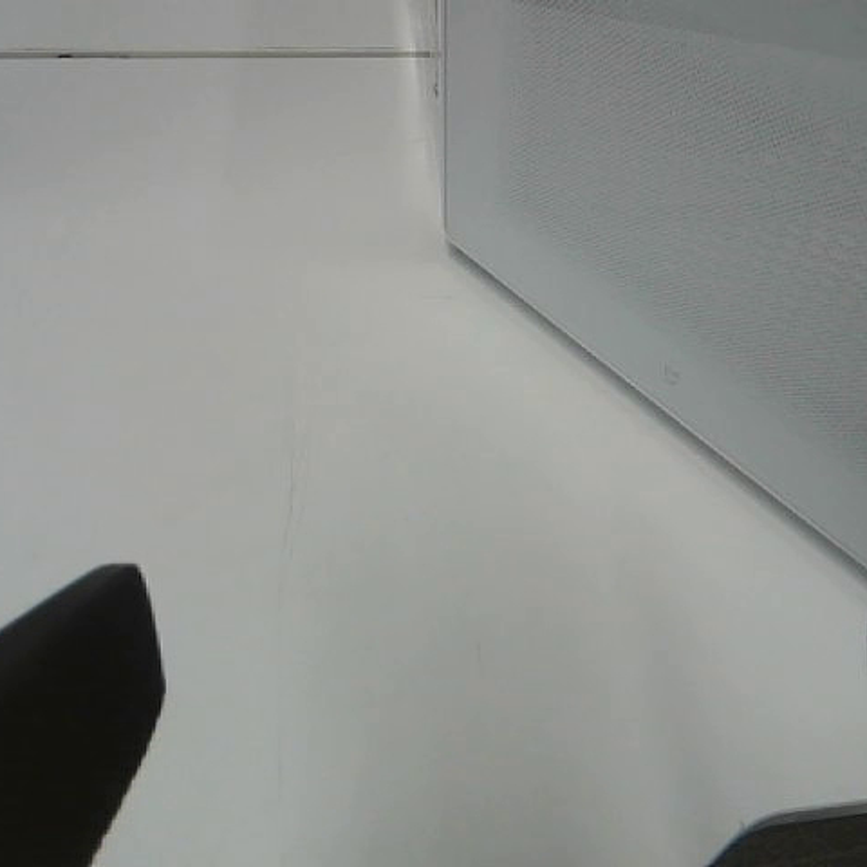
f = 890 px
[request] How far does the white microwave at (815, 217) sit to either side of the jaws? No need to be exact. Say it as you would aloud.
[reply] eleven centimetres to the right
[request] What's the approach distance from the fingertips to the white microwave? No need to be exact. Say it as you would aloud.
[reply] twenty-two centimetres
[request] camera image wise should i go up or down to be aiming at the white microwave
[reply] up
